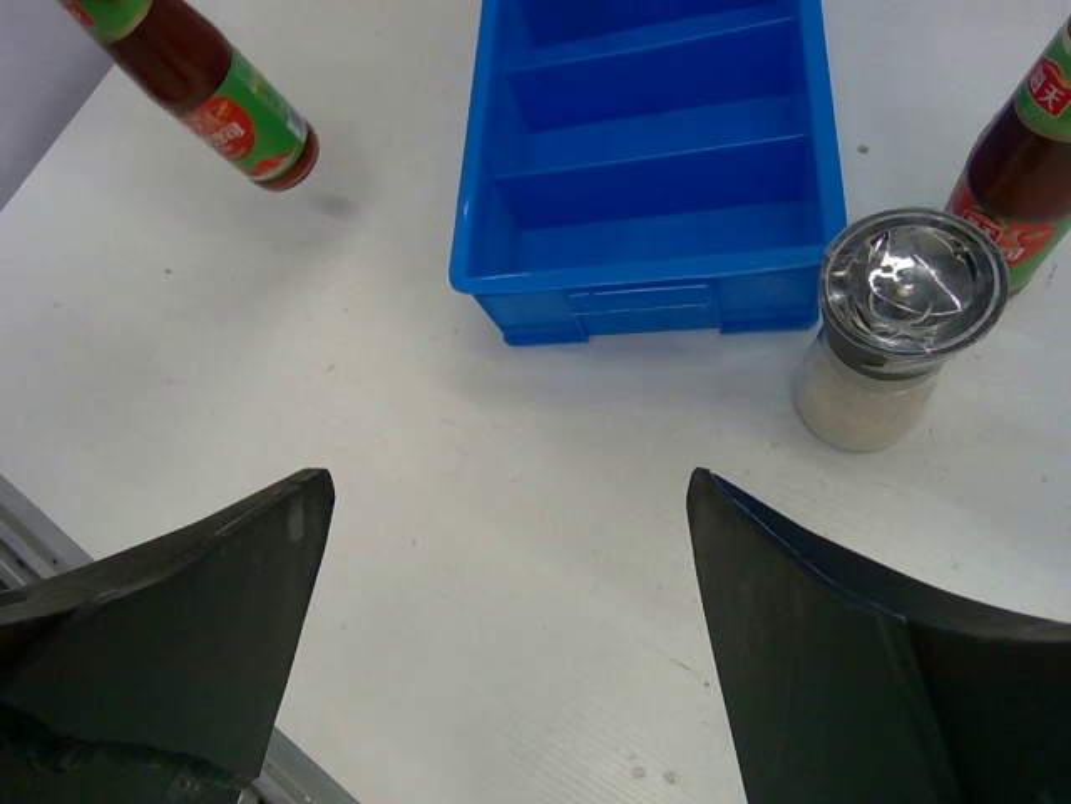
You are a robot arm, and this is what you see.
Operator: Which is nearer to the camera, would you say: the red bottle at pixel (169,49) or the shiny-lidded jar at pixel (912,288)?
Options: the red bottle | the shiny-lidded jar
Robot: the shiny-lidded jar
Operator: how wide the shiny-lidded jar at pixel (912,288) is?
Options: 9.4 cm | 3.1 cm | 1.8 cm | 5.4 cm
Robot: 5.4 cm
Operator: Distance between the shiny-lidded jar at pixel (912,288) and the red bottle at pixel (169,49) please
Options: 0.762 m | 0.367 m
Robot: 0.367 m
